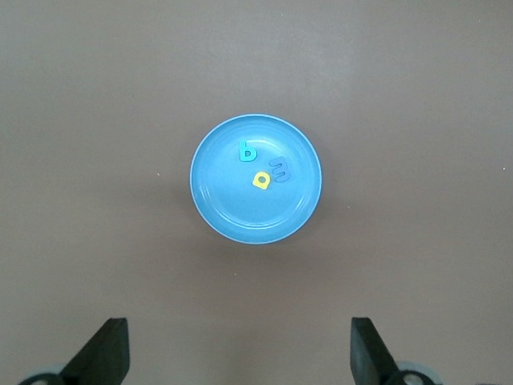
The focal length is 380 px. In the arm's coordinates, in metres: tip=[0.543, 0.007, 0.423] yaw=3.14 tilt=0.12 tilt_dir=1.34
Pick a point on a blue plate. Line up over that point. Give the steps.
Blue plate: at (256, 173)
Spot straight below the gripper: (265, 167)
Error right in the image ~ -0.014 m
Error up in the image ~ -0.010 m
Image right, in the arm's axes = (cos(yaw), sin(yaw)) = (cos(3.14), sin(3.14)) = (-1.000, 0.002)
Image up, in the arm's axes = (-sin(yaw), cos(yaw)) = (-0.002, -1.000)
Move = error right * image right + error up * image up = -0.014 * (-1.000, 0.002) + (-0.010) * (-0.002, -1.000) = (0.014, 0.010) m
New position = tip + move = (0.543, 0.007) + (0.014, 0.010) = (0.557, 0.017) m
Length of the move = sqrt(0.014**2 + 0.010**2) = 0.017 m
Lined up already (within 0.02 m)? 0.017 < 0.02, so yes
